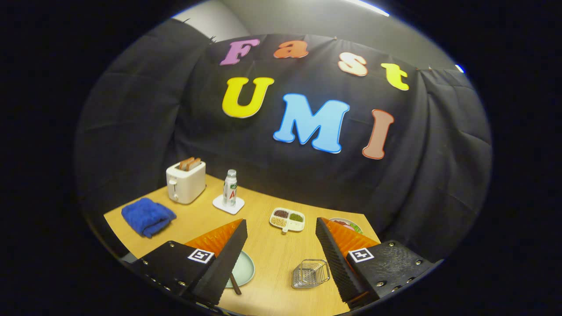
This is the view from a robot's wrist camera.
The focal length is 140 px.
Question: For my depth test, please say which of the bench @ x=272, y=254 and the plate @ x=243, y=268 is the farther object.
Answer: The bench sits farther back.

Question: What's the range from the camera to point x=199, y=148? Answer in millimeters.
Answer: I'd say 836mm.

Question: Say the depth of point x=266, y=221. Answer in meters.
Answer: Roughly 0.573m.

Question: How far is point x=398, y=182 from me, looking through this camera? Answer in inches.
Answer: 24.2in, roughly.

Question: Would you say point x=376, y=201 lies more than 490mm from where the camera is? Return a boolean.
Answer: true

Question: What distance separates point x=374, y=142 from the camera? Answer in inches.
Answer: Roughly 24.4in.

